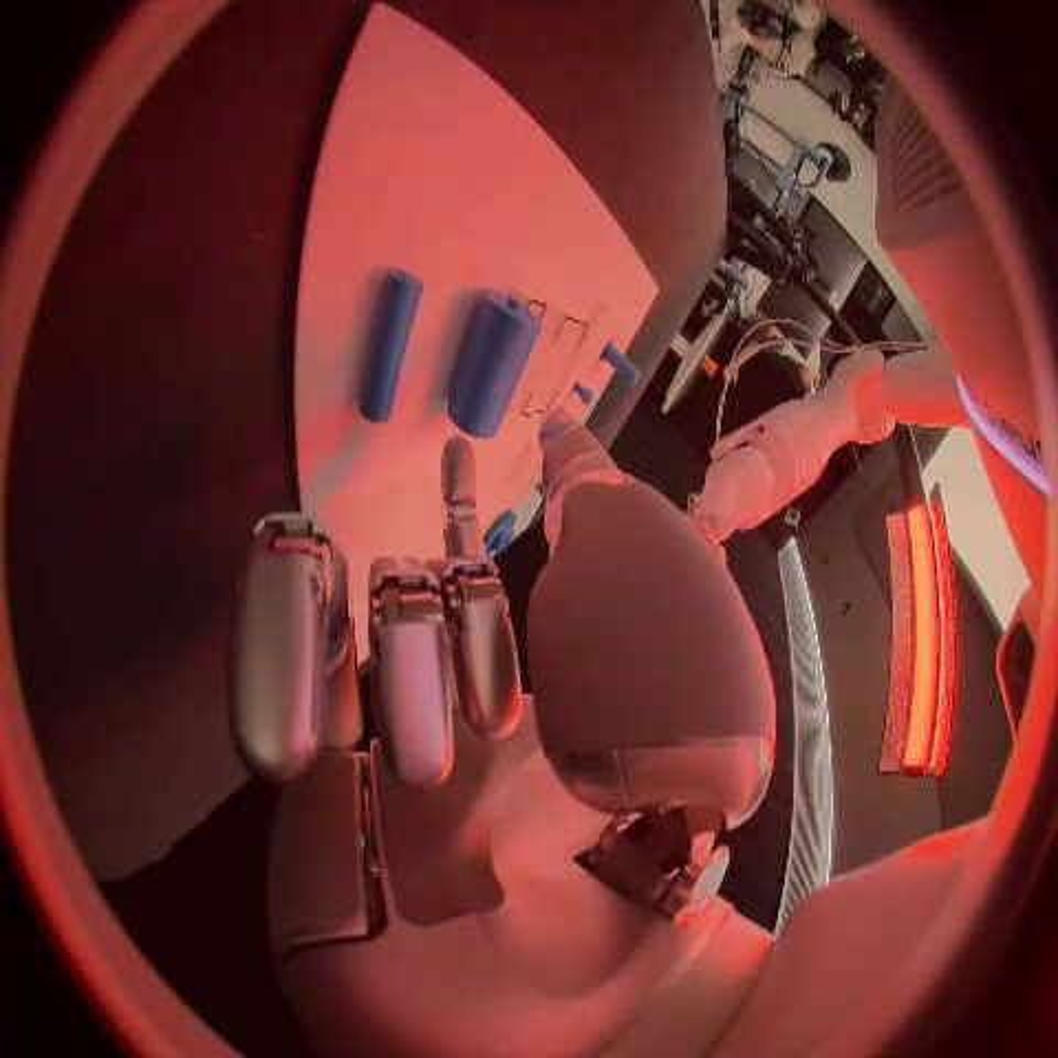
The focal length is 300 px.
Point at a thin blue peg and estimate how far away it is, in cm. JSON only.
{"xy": [391, 347], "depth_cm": 9.9}
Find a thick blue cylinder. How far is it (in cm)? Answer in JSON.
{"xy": [490, 364], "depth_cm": 13.9}
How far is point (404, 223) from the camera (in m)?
0.083
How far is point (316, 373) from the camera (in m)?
0.093
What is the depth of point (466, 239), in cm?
10.6
